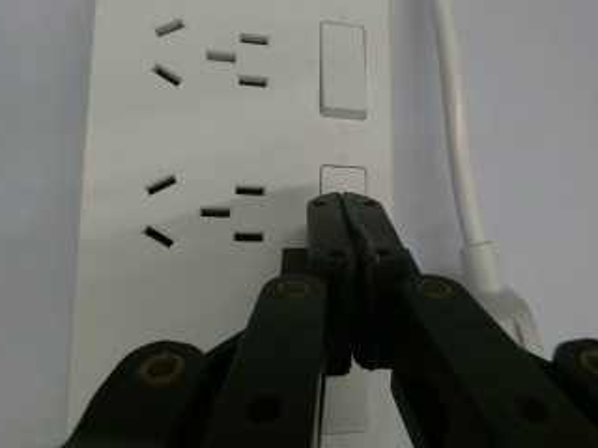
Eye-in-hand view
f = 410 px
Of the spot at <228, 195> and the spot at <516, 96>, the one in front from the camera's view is the spot at <228, 195>.
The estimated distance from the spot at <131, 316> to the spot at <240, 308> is 2.7 centimeters.
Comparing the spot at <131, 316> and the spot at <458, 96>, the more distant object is the spot at <458, 96>.
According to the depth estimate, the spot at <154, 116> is 10.9 centimeters from the camera.
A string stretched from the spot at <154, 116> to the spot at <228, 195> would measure 2.9 centimeters.
